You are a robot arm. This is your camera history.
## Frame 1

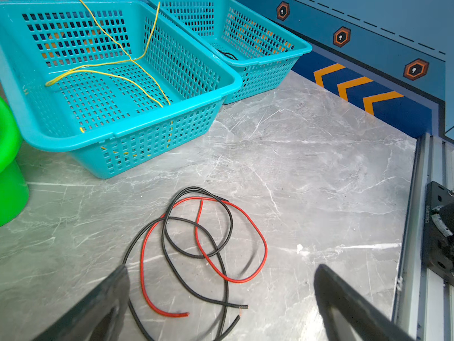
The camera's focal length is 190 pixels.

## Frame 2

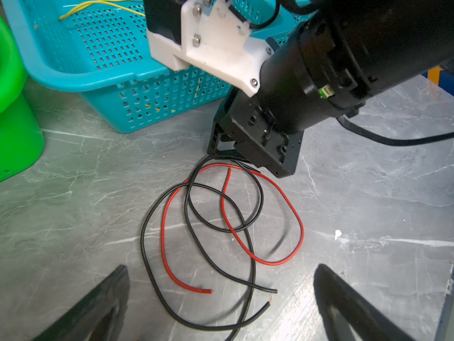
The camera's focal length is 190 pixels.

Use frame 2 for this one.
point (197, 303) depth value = 0.173 metres
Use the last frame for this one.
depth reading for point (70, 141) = 0.217 metres
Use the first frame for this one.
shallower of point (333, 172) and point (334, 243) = Point (334, 243)
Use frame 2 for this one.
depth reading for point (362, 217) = 0.242 metres
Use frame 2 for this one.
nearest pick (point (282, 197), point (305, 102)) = Point (305, 102)
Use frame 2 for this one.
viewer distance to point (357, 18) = 0.093 metres
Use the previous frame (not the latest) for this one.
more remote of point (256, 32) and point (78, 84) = Point (256, 32)
